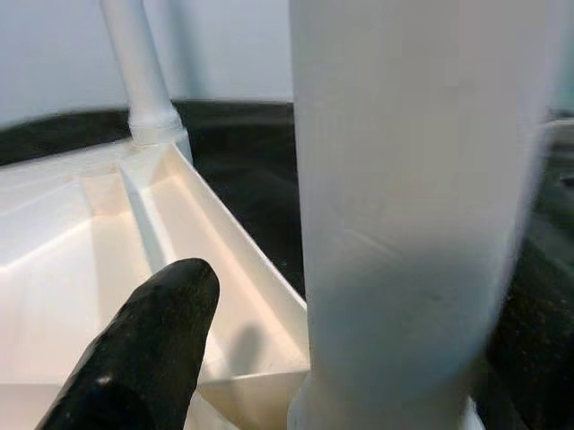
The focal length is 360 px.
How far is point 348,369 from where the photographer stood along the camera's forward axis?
0.231 ft

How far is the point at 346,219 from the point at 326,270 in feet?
0.039

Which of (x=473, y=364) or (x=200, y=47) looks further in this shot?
(x=200, y=47)

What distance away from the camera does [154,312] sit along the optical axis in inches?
2.76

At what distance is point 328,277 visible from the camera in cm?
6.7

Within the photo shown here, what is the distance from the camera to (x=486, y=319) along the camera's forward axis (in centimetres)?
6.4

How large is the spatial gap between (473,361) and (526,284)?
0.017 m

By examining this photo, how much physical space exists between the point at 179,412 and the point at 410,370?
4.4 centimetres

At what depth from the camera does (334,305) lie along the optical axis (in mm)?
68

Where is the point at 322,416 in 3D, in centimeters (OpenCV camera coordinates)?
(0.8, 4.5, 7.9)

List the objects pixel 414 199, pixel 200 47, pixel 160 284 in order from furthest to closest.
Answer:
pixel 200 47 > pixel 160 284 > pixel 414 199

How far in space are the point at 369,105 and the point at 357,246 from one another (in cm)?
2.3

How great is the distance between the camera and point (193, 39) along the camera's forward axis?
57.2cm

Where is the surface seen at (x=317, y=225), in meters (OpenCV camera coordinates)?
(0.005, 0.003, 0.064)

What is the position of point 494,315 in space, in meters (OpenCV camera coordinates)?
(0.037, 0.019, 0.065)

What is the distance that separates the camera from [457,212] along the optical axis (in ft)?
0.181

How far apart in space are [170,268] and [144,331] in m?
0.025

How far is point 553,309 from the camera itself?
0.188 feet

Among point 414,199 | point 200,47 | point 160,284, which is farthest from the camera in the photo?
point 200,47

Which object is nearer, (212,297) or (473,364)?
(473,364)

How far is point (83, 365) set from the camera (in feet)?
0.199
